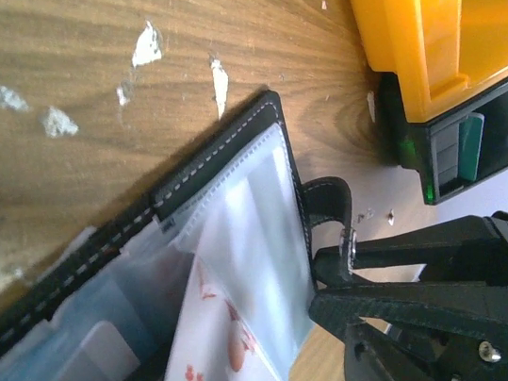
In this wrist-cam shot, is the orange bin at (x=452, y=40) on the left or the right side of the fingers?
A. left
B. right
B.

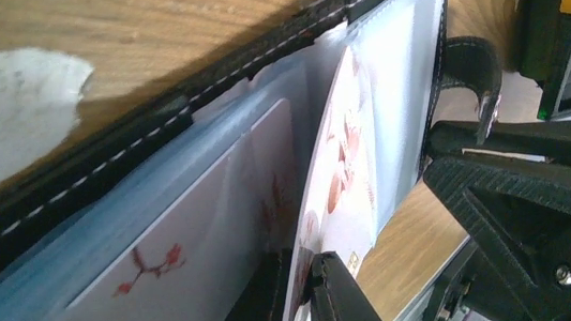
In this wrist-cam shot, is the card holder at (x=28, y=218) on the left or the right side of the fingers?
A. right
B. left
B.

